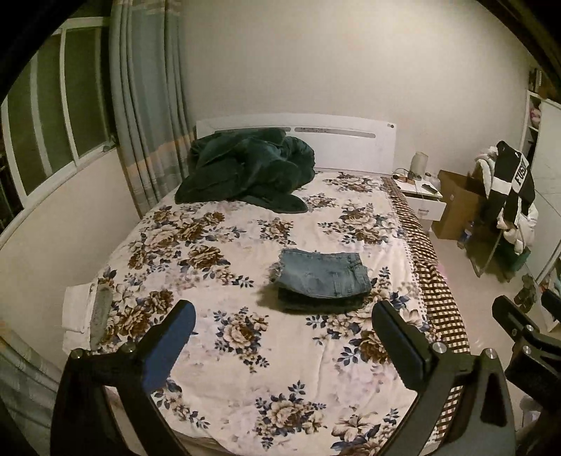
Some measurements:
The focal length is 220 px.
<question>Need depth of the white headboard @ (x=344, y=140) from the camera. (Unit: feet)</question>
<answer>5.8 ft</answer>
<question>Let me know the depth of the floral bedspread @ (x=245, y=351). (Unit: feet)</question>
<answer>2.2 ft</answer>
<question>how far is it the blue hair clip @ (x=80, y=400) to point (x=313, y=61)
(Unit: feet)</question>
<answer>Not in this picture</answer>
